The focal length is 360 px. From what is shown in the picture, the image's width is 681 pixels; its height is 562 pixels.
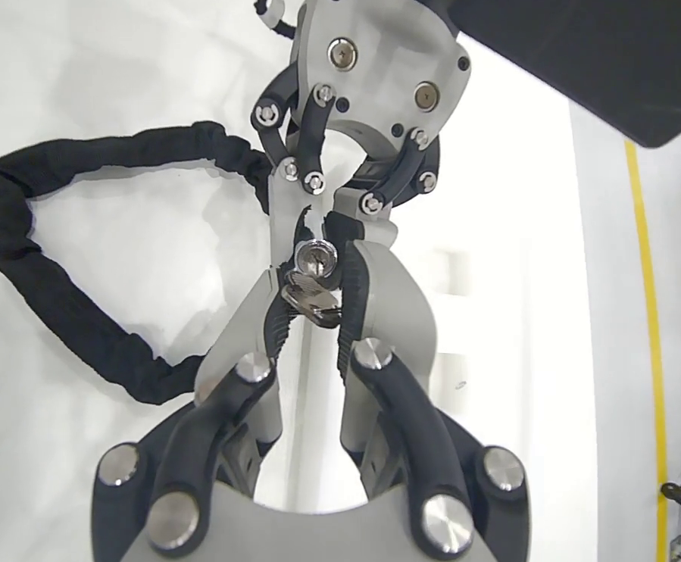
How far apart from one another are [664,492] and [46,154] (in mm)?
2280

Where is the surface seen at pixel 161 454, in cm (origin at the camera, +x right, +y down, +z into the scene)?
(-3.7, 3.6, 7.2)

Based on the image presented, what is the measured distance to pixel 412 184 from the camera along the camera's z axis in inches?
6.67

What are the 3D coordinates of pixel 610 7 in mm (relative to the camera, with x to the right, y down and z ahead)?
(45, -46, 57)

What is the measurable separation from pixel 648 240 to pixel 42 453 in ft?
7.001

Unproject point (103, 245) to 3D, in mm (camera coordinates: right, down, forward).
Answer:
(-162, -24, 234)

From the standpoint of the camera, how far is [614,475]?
138.4cm

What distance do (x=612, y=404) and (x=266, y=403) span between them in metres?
1.756

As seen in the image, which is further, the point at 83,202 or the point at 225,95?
the point at 225,95

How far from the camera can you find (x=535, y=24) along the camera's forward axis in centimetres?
6.2

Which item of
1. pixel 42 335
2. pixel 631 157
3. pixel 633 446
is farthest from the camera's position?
pixel 631 157

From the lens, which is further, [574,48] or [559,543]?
[559,543]

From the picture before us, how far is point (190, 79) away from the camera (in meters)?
0.263

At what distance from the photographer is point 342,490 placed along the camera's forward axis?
25.3 centimetres

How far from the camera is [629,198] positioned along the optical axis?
5.183 feet

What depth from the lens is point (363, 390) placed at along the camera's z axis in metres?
0.084

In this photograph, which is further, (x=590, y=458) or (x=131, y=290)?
(x=590, y=458)

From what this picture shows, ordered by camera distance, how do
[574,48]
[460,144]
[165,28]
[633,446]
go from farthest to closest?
1. [633,446]
2. [460,144]
3. [165,28]
4. [574,48]

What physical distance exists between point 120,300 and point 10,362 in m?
0.072

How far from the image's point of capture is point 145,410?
0.239m

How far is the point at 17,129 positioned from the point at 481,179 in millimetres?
382

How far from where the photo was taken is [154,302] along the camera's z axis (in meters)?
0.245

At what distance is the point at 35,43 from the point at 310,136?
0.238 metres
